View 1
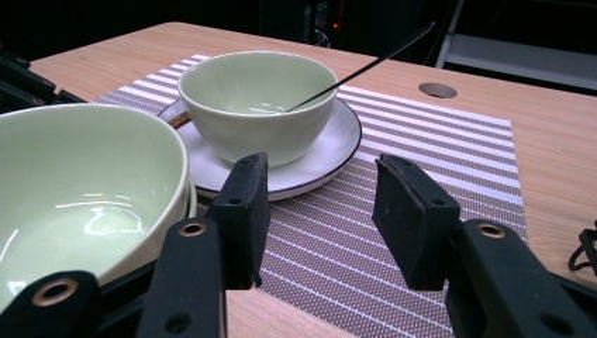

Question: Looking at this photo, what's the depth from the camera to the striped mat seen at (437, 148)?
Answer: Approximately 29.8 cm.

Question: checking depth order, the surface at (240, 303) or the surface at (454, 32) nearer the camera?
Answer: The surface at (240, 303).

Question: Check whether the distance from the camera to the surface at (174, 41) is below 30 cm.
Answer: No.

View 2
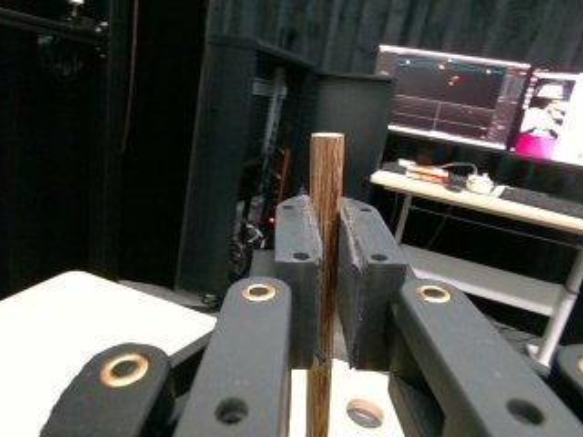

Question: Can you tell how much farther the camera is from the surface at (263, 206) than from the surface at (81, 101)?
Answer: Approximately 73.6 cm.

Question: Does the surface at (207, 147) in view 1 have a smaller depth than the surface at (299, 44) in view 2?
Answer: Yes.

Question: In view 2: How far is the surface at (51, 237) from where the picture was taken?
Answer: Approximately 136.1 cm.

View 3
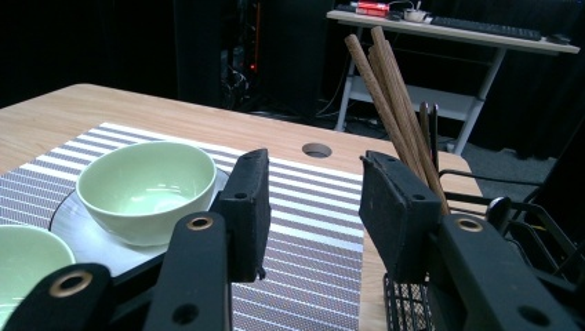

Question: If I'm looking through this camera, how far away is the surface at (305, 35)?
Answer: Approximately 165.0 cm.

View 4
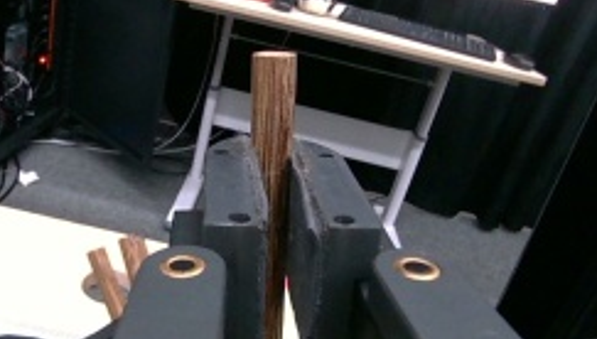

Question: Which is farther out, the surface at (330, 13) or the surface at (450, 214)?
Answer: The surface at (450, 214).

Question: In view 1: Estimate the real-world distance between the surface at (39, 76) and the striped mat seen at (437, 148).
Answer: Approximately 32.7 cm.

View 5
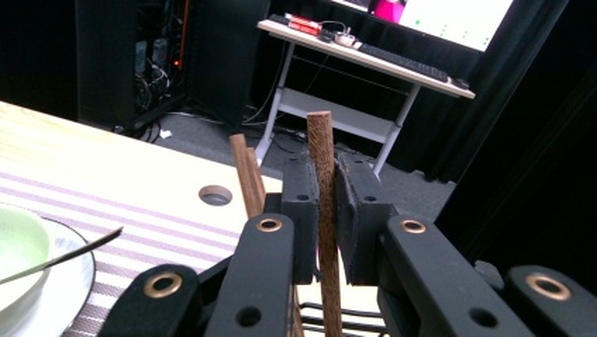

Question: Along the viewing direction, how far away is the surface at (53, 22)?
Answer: Approximately 117.7 cm.

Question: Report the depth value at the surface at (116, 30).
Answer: Approximately 131.3 cm.

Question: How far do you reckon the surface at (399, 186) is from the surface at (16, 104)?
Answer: Approximately 204.5 cm.

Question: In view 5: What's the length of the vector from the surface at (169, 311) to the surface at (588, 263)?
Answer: Approximately 133.4 cm.

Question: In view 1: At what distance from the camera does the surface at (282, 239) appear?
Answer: Approximately 20.7 cm.

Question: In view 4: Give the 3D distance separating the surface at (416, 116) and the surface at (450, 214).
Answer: Approximately 49.2 cm.

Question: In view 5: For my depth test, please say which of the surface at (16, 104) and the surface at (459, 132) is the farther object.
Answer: The surface at (459, 132).

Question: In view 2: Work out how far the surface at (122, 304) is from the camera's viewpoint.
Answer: Approximately 63.2 cm.

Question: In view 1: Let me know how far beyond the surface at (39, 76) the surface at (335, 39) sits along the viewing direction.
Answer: Approximately 172.8 cm.

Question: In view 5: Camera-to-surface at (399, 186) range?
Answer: Approximately 202.2 cm.

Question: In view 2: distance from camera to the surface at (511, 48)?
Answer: Approximately 174.0 cm.

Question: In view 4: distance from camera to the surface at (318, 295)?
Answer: Approximately 8.1 cm.

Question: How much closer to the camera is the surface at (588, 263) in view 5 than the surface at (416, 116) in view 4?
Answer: 107.2 cm.

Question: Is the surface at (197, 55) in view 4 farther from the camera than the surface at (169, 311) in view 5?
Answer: Yes.

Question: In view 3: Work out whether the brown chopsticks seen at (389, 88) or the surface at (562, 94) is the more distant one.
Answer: The surface at (562, 94).

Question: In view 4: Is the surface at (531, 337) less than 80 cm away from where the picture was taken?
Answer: No.

